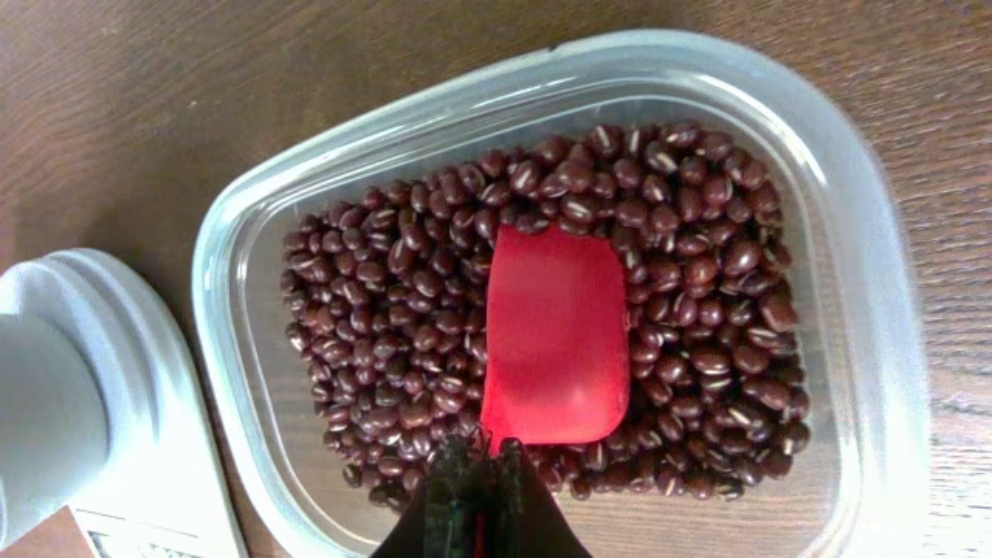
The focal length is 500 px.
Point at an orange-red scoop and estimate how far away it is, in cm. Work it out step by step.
Position in the image: (555, 400)
Endpoints: (555, 227), (555, 442)
Apparent size = 442 - 227 = 215 px
True size ≈ 4.8 cm
Depth = focal length × true size / apparent size = 500 × 4.8 / 215 = 11.2 cm
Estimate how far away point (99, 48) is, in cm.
26.4
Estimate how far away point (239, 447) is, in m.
0.145
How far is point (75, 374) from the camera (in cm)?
24.2
